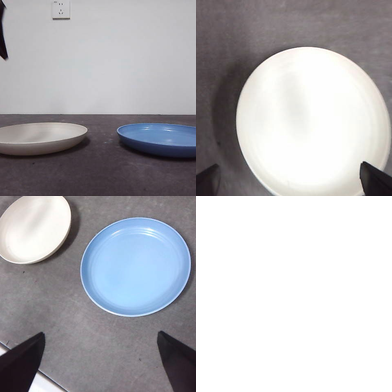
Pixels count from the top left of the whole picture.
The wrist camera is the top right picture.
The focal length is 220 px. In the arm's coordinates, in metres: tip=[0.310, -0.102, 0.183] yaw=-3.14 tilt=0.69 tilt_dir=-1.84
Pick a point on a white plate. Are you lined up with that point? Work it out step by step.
White plate: pixel (312, 125)
Where the gripper would land if it went straight down: (266, 177)
Error right in the image ≈ 0.062 m
Error up in the image ≈ 0.068 m
Image right, in the arm's axes = (cos(yaw), sin(yaw)) = (cos(-3.14), sin(-3.14)) = (-1.000, -0.002)
Image up, in the arm's axes = (-sin(yaw), cos(yaw)) = (0.002, -1.000)
Move = error right × image right + error up × image up = 0.062 × (-1.000, -0.002) + 0.068 × (0.002, -1.000) = (-0.062, -0.068) m
Target = tip + move = (0.310, -0.102) + (-0.062, -0.068) = (0.248, -0.170) m
Distance to move = √((-0.062)² + (-0.068)²) = 0.092 m
Lined up (within 0.02 m)? 0.092 ≥ 0.02, so no
